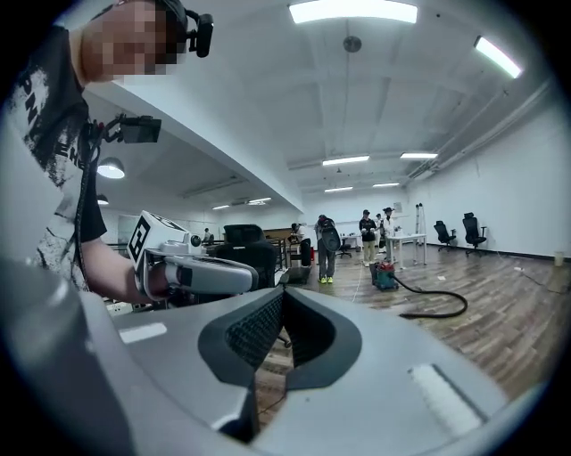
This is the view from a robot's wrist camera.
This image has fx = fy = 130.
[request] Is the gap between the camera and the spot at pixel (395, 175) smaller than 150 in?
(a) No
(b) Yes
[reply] a
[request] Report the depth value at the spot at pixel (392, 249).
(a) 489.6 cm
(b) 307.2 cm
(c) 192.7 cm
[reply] b
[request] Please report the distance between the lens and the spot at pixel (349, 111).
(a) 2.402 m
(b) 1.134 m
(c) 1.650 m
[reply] a
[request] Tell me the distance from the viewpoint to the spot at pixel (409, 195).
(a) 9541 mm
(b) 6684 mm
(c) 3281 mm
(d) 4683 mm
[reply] d
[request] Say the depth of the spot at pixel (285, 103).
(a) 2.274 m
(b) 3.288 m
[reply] a
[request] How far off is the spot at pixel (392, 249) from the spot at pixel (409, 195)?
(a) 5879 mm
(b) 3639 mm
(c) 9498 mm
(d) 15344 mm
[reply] b
